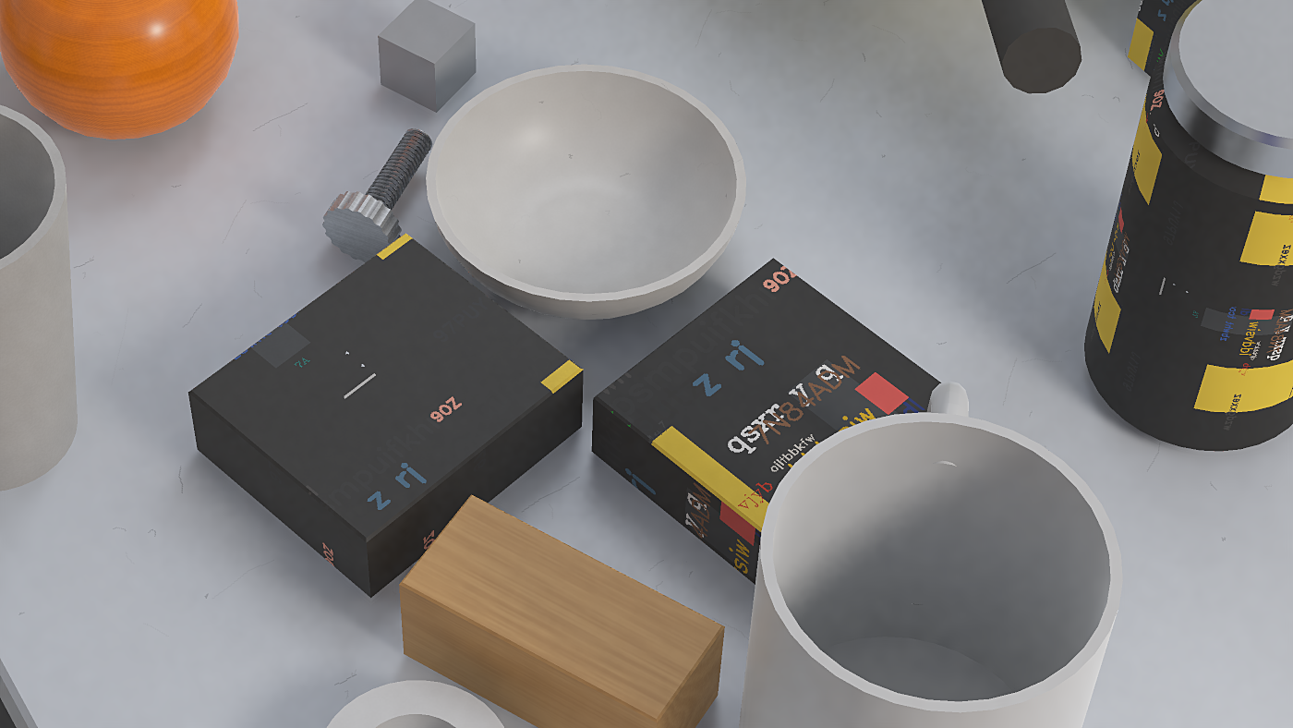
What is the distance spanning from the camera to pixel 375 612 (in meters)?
0.780

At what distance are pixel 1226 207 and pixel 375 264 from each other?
0.836 ft

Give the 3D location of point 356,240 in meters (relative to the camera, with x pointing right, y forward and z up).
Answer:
(-0.091, 0.855, 0.039)

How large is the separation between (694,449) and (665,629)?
6.9cm

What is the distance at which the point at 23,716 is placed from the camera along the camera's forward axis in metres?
0.756

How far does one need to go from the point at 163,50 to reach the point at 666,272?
17.2 cm

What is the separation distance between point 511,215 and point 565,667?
0.195m

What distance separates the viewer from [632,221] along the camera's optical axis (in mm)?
871

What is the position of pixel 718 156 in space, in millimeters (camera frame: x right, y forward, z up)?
(23, 862, 66)

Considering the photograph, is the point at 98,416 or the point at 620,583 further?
the point at 98,416

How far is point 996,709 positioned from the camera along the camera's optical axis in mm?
644

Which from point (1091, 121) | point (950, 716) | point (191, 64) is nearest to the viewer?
point (950, 716)

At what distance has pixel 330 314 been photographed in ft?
2.658

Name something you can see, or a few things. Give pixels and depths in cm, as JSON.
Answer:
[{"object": "block", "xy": [555, 629], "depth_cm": 73.5}, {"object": "bowl", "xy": [586, 189], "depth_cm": 87.9}]

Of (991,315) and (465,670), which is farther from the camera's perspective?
(991,315)

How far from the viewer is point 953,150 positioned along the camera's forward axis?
90.1 cm

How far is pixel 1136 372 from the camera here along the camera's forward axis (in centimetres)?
80.7

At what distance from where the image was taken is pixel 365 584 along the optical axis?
0.779 m
